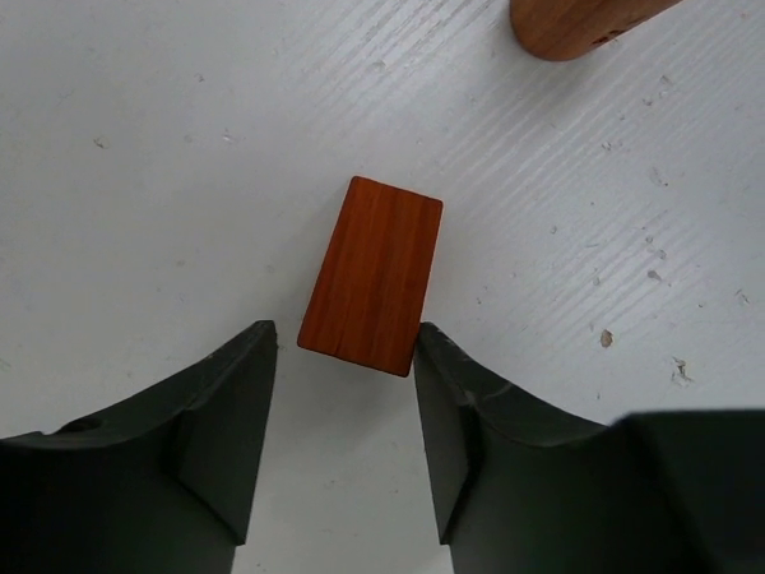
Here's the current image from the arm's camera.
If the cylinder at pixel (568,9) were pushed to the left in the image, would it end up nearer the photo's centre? yes
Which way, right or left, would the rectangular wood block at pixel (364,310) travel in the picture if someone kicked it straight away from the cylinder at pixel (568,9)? left
